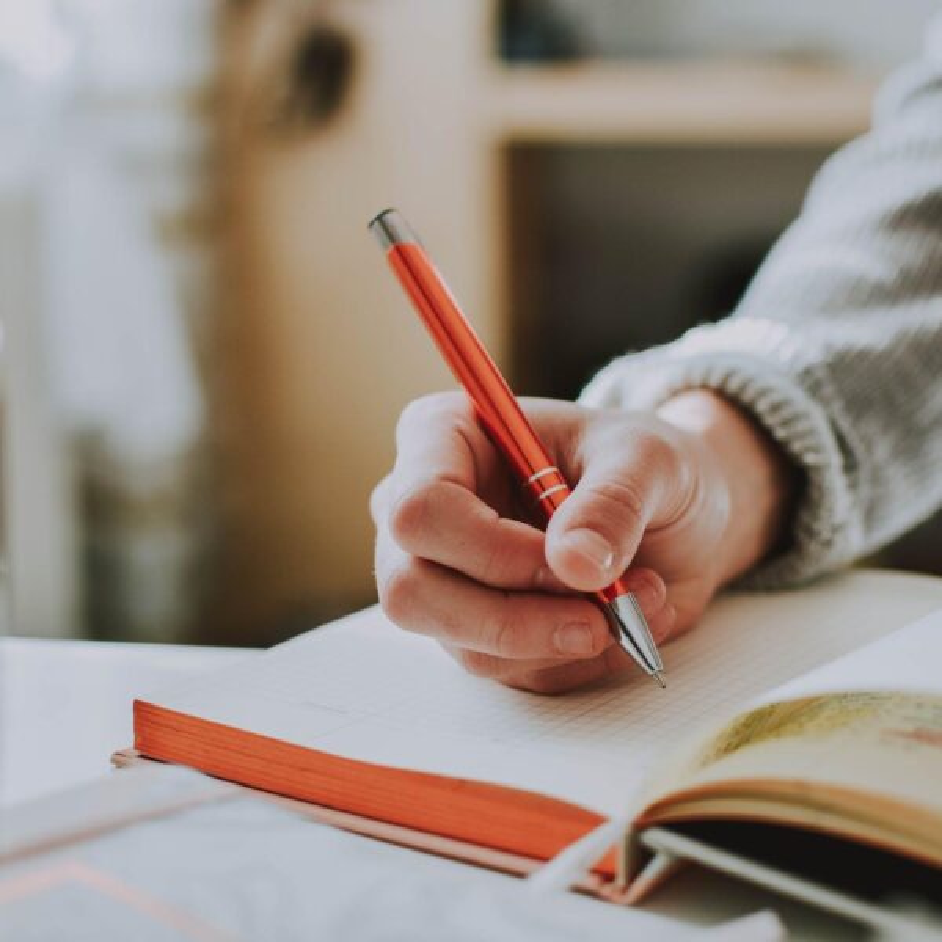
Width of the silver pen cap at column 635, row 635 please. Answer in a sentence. I'd estimate 7 millimeters.
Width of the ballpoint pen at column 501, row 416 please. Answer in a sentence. I'd estimate 8 millimeters.
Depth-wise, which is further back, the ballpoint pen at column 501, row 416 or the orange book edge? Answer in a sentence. That's the ballpoint pen.
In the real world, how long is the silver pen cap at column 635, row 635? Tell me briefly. 22 millimeters, roughly.
